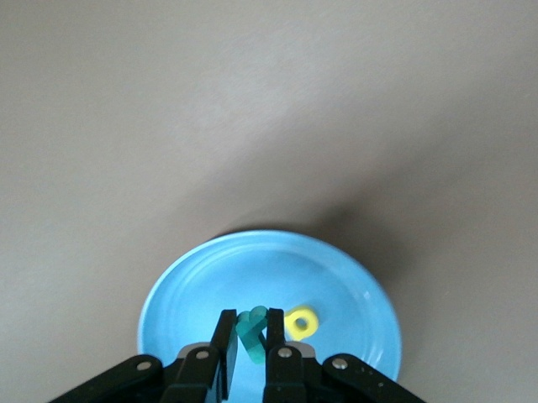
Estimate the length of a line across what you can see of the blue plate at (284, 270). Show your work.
True size ≈ 17.3 cm
Edges: (150, 293), (392, 309)
Apparent size = √((392 - 150)² + (309 - 293)²) = 243 px
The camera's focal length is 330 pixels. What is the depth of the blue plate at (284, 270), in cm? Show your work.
Depth = focal length × true size / apparent size = 330 × 17.3 / 243 = 23.5 cm
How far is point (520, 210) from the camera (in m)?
0.233
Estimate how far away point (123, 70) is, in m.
0.226
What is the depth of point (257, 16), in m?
0.214
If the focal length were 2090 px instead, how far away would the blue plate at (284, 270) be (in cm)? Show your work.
Depth = focal length × true size / apparent size = 2090 × 17.3 / 243 = 148.8 cm
